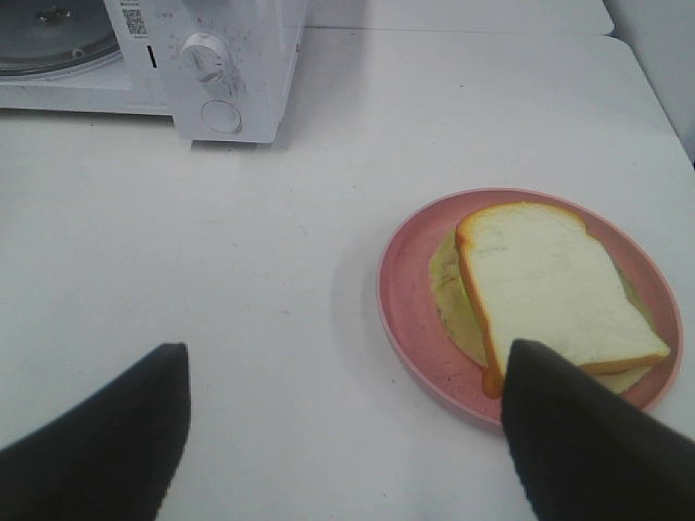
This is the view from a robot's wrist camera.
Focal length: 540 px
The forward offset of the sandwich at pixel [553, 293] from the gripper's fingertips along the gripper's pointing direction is 224 mm.
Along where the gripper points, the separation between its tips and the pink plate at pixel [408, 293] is 273 mm.
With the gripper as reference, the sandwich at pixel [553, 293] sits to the right.
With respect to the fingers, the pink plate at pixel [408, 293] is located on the right.
